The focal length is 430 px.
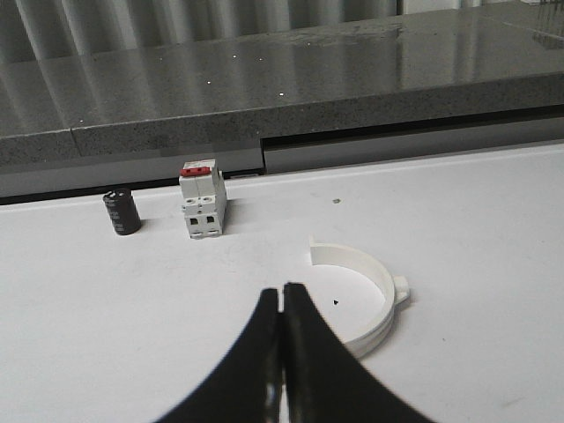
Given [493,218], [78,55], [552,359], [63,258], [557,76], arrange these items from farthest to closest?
[78,55] > [557,76] > [63,258] > [493,218] > [552,359]

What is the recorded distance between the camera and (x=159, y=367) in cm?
33.0

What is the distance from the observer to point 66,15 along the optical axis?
1052 mm

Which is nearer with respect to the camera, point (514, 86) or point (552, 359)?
point (552, 359)

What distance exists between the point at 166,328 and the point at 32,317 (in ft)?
0.442

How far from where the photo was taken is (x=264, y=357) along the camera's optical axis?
79 mm

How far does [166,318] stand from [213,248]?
0.100 m

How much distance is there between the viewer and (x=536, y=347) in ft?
0.998

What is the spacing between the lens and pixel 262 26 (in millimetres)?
1074

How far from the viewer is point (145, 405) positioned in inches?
11.88

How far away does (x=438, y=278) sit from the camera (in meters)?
0.378

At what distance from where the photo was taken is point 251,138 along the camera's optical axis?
55.2cm

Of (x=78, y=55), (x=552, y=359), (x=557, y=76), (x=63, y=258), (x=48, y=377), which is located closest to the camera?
(x=552, y=359)

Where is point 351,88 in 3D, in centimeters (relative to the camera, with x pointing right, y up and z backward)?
(9.3, 14.6, -56.3)

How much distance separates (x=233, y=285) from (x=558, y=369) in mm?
255

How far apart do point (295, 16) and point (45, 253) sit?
82.2 cm

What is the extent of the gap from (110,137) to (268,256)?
0.866ft

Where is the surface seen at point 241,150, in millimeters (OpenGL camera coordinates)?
(-50, 67, -573)

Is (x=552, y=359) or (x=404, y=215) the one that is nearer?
(x=552, y=359)

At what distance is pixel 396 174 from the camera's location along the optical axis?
1.799ft

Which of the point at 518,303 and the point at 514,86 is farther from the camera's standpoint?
the point at 514,86

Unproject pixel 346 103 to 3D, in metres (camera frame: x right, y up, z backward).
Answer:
(0.083, 0.120, -0.532)

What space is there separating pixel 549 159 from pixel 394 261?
28.1cm
